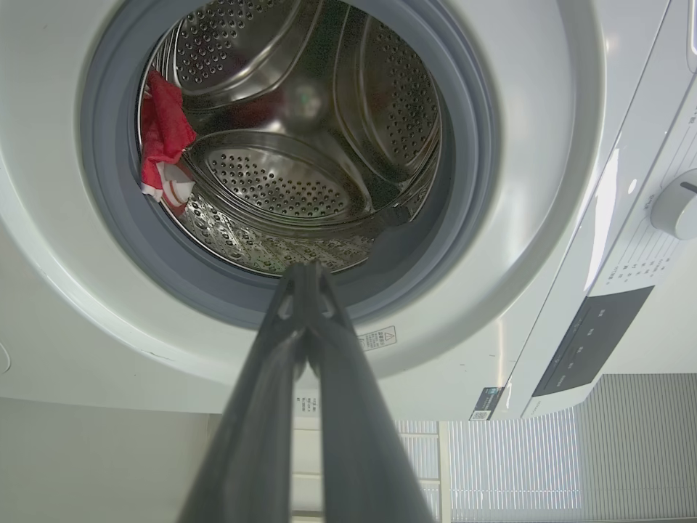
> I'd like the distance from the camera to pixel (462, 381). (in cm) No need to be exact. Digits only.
43
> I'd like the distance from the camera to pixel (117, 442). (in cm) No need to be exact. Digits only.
83
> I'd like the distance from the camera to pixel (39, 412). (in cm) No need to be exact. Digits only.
59
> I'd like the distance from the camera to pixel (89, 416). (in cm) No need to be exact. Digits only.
73
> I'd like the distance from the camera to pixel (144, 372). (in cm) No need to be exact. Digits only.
40
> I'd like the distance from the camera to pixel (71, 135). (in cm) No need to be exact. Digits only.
27
